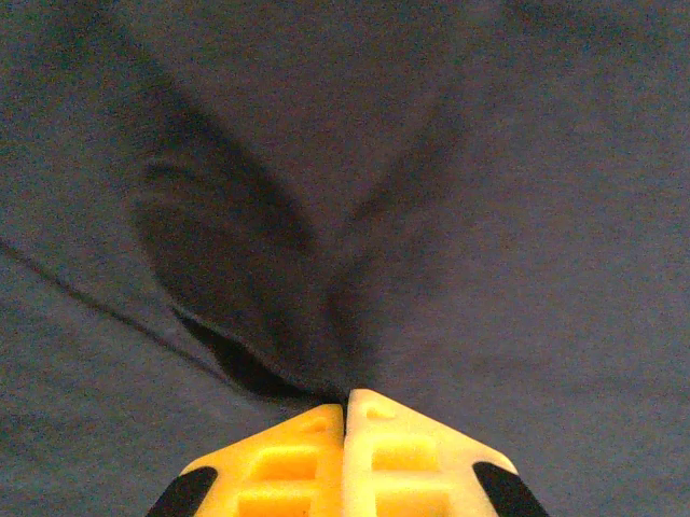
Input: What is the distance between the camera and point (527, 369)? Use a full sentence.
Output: The camera is separated from point (527, 369) by 0.159 meters.
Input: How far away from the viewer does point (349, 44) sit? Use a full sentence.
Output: The range from the camera to point (349, 44) is 0.102 meters.
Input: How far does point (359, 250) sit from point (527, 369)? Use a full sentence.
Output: Between point (527, 369) and point (359, 250), the distance is 0.087 meters.
